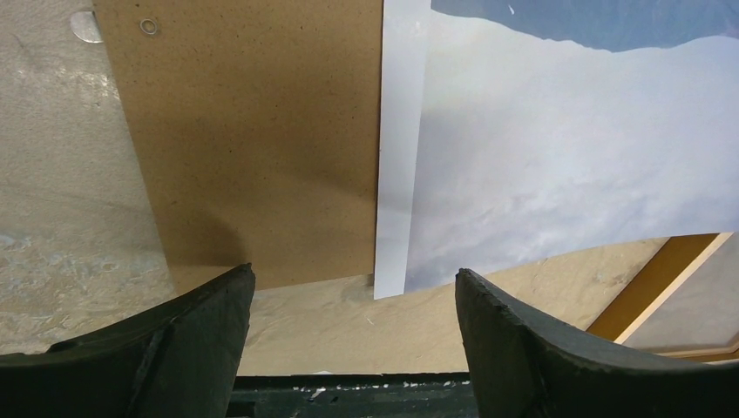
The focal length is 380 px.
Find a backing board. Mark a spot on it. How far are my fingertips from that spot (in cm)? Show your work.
Where the fingertips would meet: at (355, 274), depth ≈ 14.8 cm
Backing board: at (254, 131), depth ≈ 12.5 cm
Forward = object depth − fingertip depth = 12.5 − 14.8 = -2.3 cm
Right of the fingertips ≈ -3.3 cm
Down from the fingertips ≈ -5.2 cm
Straight-line distance = √(forward² + right² + down²) = √((-2.3)² + (-3.3)² + (-5.2)²) = 6.6 cm
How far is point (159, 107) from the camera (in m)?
0.112
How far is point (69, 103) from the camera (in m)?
0.106
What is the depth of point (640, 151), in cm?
19.7
